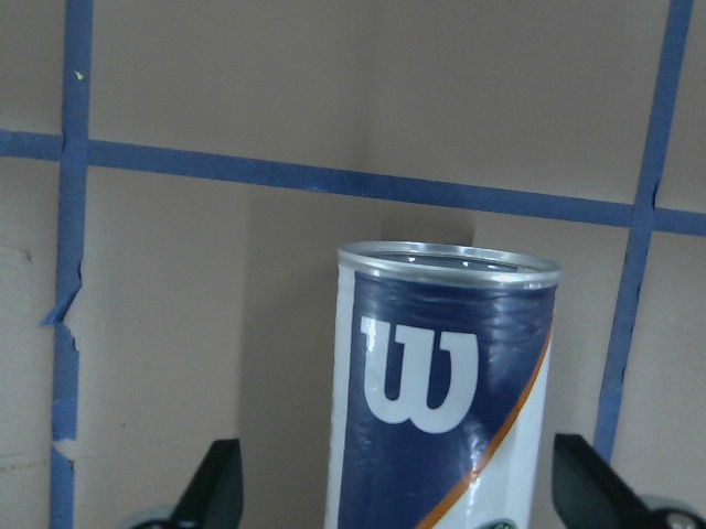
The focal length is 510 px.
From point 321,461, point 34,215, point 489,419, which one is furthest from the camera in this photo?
point 321,461

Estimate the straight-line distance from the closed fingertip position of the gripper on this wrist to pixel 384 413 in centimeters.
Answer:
1.7

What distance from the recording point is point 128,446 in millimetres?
212

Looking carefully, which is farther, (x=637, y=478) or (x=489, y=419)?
(x=637, y=478)

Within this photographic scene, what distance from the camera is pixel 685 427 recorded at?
0.230m

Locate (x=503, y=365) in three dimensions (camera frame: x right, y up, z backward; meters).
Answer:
(0.049, -0.035, -0.173)

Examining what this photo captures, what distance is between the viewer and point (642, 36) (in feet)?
0.671

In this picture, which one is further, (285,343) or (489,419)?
(285,343)

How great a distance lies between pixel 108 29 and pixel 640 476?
292 millimetres

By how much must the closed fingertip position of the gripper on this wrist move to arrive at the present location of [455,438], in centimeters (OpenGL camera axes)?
(2.1, 0.0, -1.3)

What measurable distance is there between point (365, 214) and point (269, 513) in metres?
0.136

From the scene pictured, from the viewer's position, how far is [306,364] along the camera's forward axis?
0.213 meters

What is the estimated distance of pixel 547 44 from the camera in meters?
0.202

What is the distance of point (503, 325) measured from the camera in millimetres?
171

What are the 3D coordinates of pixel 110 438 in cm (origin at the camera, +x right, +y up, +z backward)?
(-10.3, -7.4, -21.1)

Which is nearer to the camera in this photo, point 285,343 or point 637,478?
point 285,343

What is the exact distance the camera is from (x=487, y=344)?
0.170 metres

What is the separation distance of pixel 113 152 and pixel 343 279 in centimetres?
10.1

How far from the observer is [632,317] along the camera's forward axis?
0.724 ft

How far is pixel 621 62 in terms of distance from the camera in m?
0.205

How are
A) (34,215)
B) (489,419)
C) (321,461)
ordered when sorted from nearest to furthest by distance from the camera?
(489,419) < (34,215) < (321,461)

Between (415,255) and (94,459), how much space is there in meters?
0.158

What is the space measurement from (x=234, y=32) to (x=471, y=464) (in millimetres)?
180

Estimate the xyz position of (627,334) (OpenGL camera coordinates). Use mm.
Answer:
(116, -32, -221)

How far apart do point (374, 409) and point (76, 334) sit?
0.408 feet

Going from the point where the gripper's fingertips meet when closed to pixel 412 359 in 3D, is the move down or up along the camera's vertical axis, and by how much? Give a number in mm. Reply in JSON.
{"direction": "up", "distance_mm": 27}

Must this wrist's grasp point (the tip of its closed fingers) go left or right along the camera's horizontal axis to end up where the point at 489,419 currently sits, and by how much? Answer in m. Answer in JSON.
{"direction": "right", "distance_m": 0.034}
